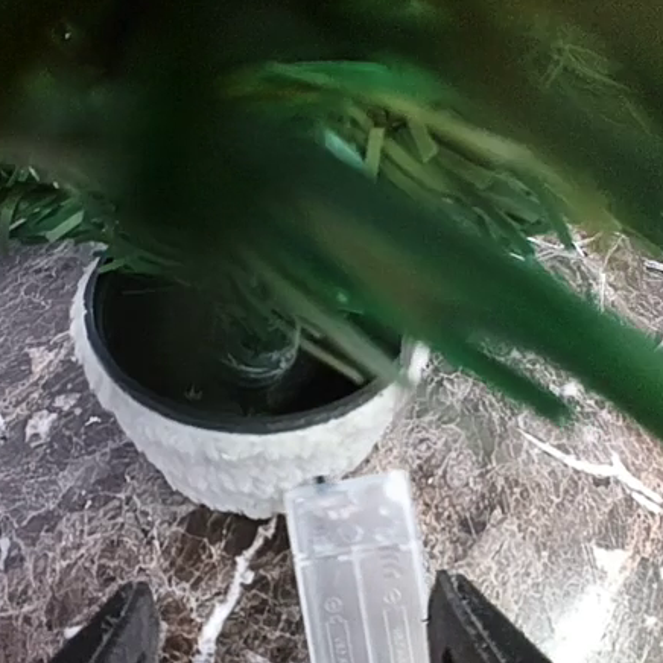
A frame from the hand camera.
Please say distance from gripper finger tip until the pot at (231, 461). [cm] Just the number.

4.6

